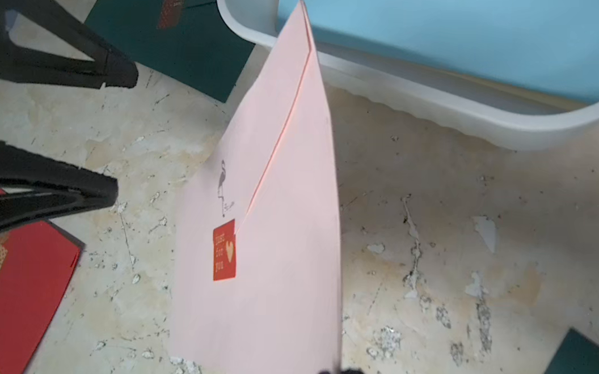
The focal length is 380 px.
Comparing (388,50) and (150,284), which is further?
(150,284)

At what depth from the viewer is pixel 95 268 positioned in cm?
32.4

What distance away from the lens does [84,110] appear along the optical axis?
14.99 inches

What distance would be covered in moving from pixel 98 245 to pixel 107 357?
83mm

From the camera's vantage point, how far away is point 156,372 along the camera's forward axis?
27.5 cm

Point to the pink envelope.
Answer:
(269, 266)

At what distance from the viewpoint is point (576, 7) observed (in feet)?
0.605

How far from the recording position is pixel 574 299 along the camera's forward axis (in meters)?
0.180

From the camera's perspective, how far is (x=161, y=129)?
0.329m

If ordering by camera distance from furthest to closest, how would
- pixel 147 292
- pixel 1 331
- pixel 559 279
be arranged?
pixel 1 331, pixel 147 292, pixel 559 279

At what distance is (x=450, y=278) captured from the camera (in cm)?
20.7

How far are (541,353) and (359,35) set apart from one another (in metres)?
0.202

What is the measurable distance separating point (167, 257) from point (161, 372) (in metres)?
0.073

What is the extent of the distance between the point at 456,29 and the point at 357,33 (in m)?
0.065

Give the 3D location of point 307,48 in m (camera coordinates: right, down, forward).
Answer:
(0.003, -0.039, 0.114)

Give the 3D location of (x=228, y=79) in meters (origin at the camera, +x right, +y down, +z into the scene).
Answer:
(-0.055, -0.082, 0.311)

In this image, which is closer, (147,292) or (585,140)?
(585,140)

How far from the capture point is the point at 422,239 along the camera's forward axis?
0.218 m

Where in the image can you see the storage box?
(416, 103)
